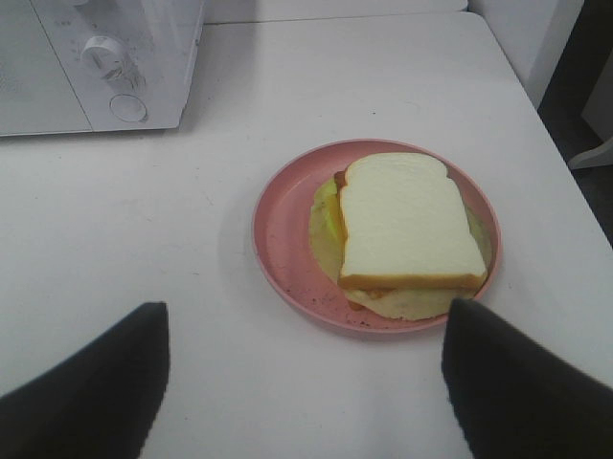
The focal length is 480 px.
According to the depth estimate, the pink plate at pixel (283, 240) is 42.5 centimetres from the camera.
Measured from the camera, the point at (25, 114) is 50.1 centimetres away.
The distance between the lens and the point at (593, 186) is 134.6 centimetres.
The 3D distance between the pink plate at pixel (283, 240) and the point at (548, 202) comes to 25.4 centimetres.
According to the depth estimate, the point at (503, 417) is 9.2 centimetres from the camera.
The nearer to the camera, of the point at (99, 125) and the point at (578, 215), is the point at (578, 215).
